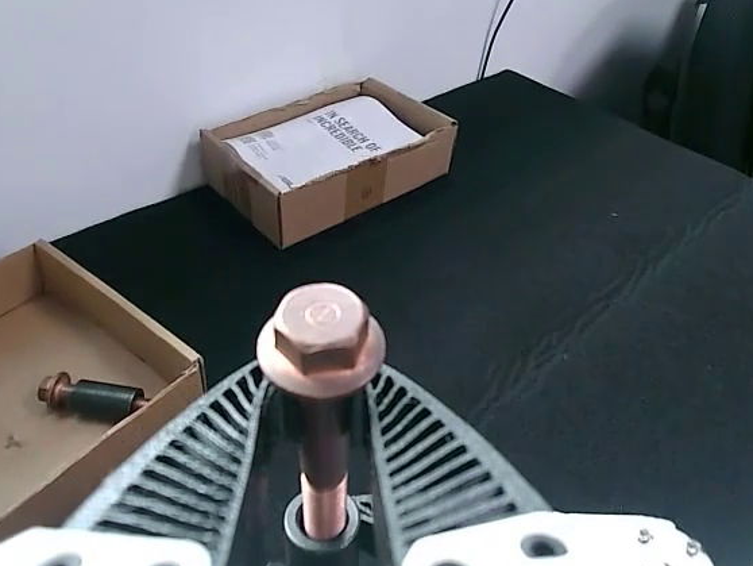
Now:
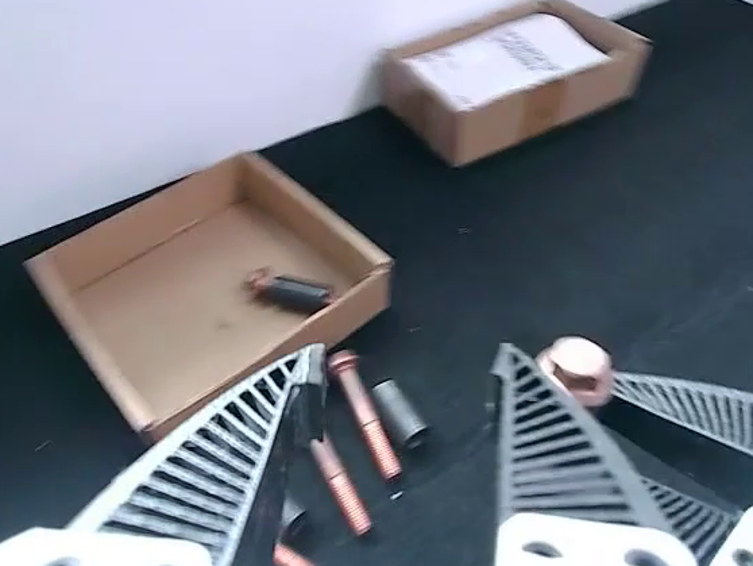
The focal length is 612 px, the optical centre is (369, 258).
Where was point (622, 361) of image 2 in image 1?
hidden
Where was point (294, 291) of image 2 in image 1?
[98, 396]
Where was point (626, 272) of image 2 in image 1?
[450, 345]
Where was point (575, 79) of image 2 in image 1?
[394, 159]
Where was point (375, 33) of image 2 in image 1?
[194, 113]
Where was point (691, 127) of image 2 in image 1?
[503, 201]
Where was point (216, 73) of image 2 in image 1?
[10, 156]
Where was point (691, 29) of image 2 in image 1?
[500, 110]
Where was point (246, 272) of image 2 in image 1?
[42, 378]
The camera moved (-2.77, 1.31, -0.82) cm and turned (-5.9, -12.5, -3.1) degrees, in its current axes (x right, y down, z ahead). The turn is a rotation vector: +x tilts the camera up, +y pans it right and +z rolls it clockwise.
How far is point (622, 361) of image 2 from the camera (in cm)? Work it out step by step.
Match in image 1: hidden, so can't triangulate
Depth ≈ 34.9 cm
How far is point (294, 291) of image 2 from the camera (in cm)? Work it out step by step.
Match in image 1: (98, 396)
Lens distortion: small
Corrected for the turn = (98, 396) rotated by (5.9, 12.5, 3.1) degrees = (244, 314)
Parallax in x = 244 - 294 = -50 px
Pixels from centre = 244 - 369 = -125 px
Depth = (focal length · move right - pixels from centre · move ahead) / parallax = (612 · (-2.77) - (-125) · (-0.82)) / (-50) = (-1695.24 - 102.5) / (-50) = -1797.74 / (-50) = 36.0 cm
